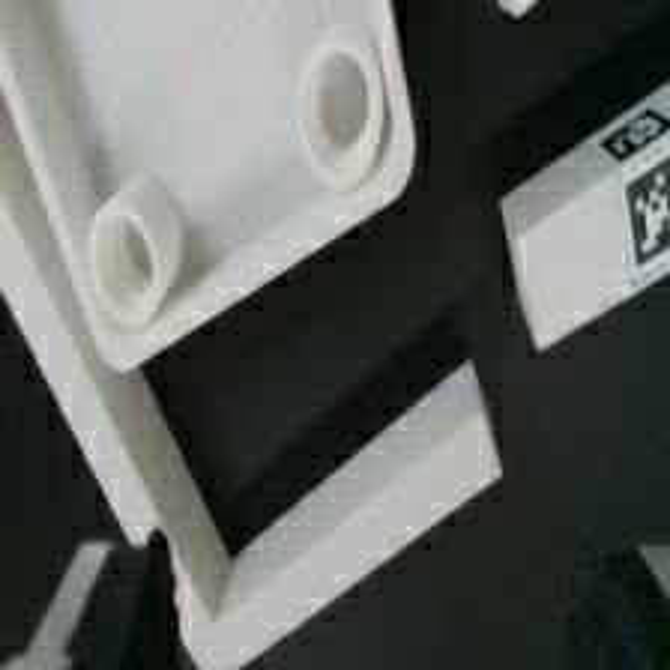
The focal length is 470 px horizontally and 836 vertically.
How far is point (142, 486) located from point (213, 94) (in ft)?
0.367

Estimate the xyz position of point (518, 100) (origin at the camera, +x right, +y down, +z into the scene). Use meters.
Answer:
(0.077, -0.056, 0.204)

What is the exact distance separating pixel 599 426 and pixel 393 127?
140mm

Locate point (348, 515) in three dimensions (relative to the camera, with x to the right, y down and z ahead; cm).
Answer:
(0.4, 5.1, 22.8)

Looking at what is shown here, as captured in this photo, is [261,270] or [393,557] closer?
[261,270]

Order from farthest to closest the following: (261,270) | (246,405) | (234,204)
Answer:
1. (246,405)
2. (234,204)
3. (261,270)

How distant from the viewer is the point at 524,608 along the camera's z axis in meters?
0.265

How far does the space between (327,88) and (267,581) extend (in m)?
0.141

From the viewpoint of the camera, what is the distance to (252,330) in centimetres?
23.9

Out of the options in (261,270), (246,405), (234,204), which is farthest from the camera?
(246,405)

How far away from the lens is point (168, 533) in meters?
0.237

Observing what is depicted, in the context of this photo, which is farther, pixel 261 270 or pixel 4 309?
pixel 4 309

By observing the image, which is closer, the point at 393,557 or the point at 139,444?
the point at 139,444

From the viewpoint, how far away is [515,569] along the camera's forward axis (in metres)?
0.260

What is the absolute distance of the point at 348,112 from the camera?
0.678 ft

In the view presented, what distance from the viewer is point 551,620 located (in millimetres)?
266

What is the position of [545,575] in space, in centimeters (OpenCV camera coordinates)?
(11.3, 7.6, 25.9)

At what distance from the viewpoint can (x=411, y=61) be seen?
204mm

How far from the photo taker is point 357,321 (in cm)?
23.4

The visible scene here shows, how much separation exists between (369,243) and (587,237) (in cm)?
9.1

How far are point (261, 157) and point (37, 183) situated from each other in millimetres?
94

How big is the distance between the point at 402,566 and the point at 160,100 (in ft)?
0.606

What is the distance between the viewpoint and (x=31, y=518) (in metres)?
0.281
